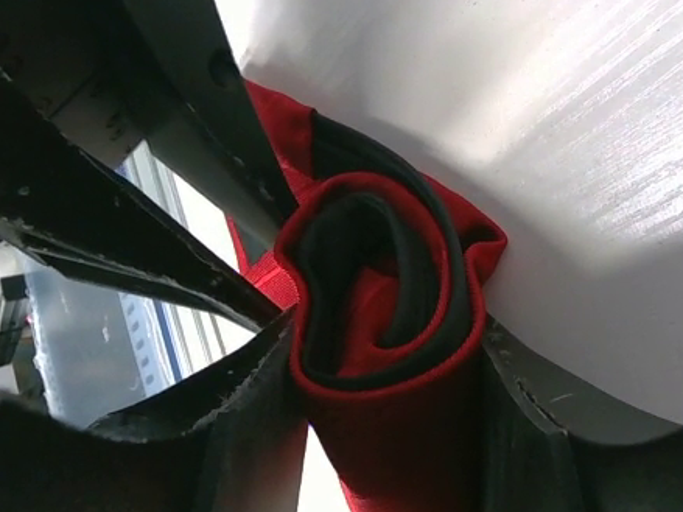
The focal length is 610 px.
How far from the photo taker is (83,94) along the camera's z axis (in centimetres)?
15.3

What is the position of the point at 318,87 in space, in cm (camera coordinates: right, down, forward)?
(-0.8, -5.7, 19.8)

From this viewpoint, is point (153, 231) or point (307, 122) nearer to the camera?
point (153, 231)

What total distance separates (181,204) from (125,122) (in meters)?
0.148

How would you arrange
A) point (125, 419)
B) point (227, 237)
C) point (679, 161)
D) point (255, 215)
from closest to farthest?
point (125, 419) < point (679, 161) < point (255, 215) < point (227, 237)

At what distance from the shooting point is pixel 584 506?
0.063m

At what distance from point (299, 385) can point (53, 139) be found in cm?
6.9

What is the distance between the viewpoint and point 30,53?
5.08 inches

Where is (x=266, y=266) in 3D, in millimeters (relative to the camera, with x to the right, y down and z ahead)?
(-23, 2, 186)

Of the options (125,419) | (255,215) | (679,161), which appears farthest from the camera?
(255,215)

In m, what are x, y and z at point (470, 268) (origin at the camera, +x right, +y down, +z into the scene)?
(0.030, 0.002, 0.137)

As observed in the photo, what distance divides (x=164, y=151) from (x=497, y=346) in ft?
0.385

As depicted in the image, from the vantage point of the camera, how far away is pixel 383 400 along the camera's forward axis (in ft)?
0.395

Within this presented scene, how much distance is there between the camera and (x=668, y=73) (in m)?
0.105

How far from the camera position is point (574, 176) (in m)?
0.126

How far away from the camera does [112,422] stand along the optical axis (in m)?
0.083

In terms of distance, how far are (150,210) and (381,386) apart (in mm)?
70

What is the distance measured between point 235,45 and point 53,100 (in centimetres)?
11.0

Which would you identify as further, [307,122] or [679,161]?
[307,122]

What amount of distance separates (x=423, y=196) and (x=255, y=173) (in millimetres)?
47

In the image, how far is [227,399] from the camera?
0.094 metres

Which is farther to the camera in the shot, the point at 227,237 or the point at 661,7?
the point at 227,237

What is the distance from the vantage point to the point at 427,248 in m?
0.144
